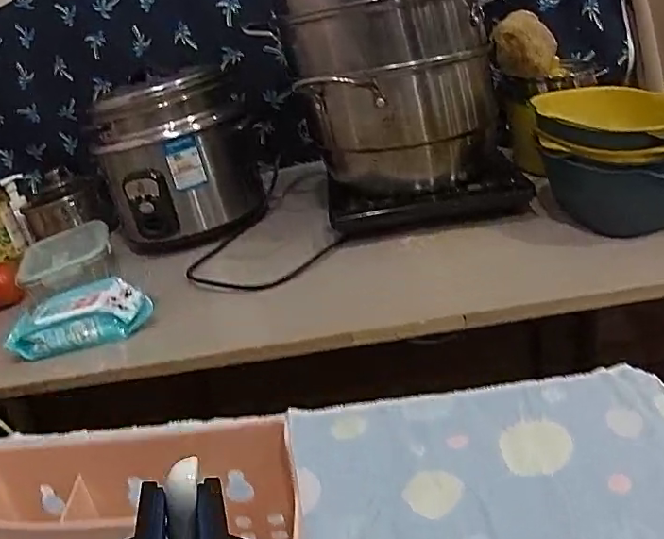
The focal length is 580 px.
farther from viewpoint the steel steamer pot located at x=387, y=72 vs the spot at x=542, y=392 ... steel steamer pot located at x=387, y=72
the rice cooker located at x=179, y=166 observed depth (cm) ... 81.8
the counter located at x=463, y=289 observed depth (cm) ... 61.8
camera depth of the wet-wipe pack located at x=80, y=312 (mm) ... 652
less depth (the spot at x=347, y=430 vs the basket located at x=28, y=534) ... basket located at x=28, y=534
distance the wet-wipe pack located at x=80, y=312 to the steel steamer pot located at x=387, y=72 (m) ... 0.470
